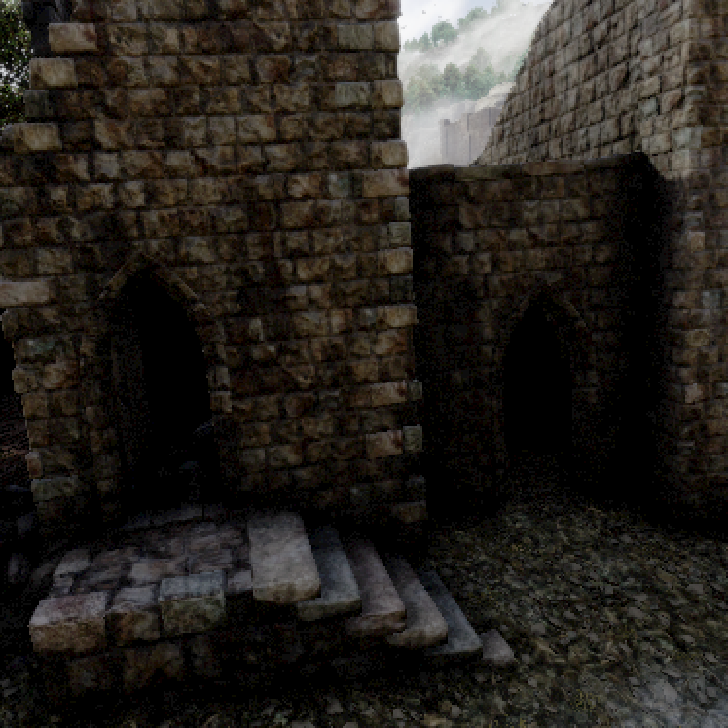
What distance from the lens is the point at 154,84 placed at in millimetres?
8560

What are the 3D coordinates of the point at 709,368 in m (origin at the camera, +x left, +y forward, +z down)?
(-6.01, 11.19, 0.07)

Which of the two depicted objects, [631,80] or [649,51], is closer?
[649,51]

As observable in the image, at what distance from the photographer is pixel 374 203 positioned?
31.3 ft

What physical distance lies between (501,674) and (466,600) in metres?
1.38

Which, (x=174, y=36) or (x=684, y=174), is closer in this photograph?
(x=174, y=36)

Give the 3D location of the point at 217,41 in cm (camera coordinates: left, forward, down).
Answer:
(209, 865, -455)

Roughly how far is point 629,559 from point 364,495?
4.66m

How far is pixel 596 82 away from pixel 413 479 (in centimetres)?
918

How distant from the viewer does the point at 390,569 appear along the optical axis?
9780 mm

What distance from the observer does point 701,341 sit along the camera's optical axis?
11.0 metres

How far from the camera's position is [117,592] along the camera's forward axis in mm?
7769

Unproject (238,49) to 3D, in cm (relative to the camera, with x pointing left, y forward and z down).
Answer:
(180, 873, -447)

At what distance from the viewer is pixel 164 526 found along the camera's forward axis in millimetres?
9549

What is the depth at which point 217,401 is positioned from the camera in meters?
9.55

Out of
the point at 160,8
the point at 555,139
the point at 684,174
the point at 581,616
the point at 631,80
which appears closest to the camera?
the point at 160,8

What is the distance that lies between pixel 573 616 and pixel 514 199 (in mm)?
6934

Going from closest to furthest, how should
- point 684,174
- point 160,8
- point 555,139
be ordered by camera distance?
point 160,8 → point 684,174 → point 555,139

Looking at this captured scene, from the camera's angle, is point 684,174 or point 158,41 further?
point 684,174

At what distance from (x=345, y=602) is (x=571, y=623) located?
370 cm

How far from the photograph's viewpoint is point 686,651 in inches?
357

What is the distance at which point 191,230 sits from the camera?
29.5ft

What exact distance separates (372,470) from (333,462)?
67 cm
